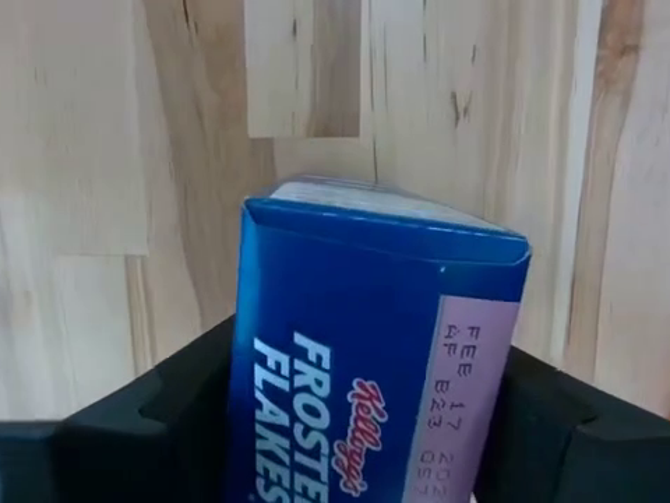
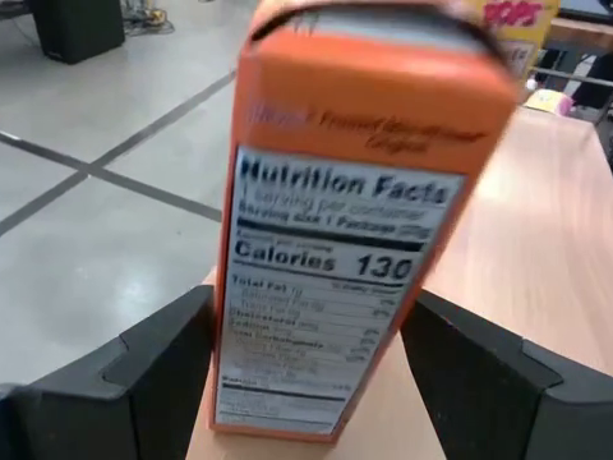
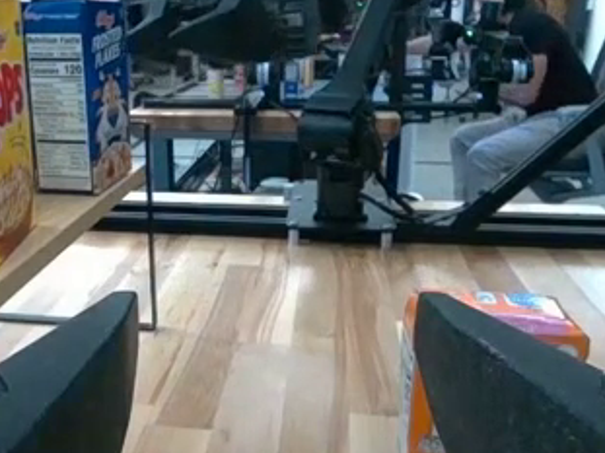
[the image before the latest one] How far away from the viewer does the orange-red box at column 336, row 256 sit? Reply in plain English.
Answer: The camera is 78 mm from the orange-red box at column 336, row 256.
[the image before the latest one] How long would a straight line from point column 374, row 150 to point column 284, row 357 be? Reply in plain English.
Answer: Estimated: 57 mm.
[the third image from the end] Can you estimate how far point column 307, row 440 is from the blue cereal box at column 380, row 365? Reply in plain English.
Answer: ~16 mm
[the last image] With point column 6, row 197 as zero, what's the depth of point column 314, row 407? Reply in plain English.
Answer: Around 158 mm, I think.
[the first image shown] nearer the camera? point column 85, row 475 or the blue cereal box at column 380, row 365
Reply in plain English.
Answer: Point column 85, row 475.
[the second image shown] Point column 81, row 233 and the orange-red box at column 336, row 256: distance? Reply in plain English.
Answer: I'd say 1755 mm.
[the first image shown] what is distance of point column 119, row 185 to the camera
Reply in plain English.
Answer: About 182 mm.
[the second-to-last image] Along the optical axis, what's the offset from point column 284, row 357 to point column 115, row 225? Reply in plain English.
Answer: By about 1542 mm.
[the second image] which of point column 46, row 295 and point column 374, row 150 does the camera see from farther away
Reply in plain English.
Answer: Point column 46, row 295 lies farther out.
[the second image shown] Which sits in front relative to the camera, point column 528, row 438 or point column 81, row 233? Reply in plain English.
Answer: Point column 528, row 438 sits closer.
